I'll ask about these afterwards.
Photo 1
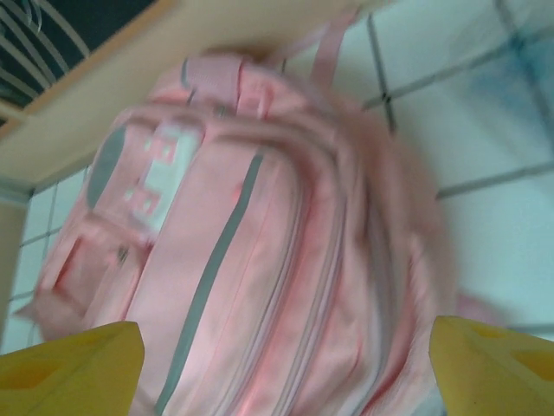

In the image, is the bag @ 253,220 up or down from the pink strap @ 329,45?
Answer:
down
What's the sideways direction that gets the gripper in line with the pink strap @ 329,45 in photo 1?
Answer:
right
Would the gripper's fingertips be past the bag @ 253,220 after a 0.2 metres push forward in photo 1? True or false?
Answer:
True.
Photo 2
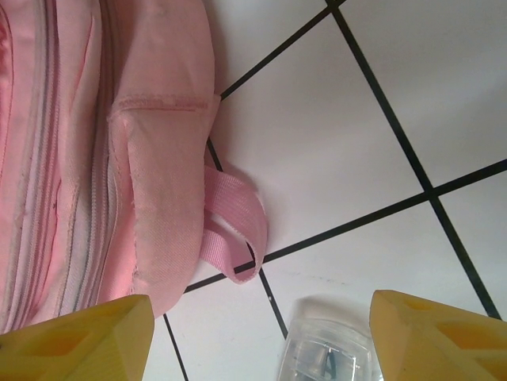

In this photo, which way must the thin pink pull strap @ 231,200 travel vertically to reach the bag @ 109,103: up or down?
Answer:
up
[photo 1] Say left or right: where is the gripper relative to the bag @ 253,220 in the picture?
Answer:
right
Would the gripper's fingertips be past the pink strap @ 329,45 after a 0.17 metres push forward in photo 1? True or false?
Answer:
False.
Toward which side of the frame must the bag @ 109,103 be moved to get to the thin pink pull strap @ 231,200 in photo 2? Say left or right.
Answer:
right
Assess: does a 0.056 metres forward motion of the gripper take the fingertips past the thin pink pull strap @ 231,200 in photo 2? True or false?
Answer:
False.
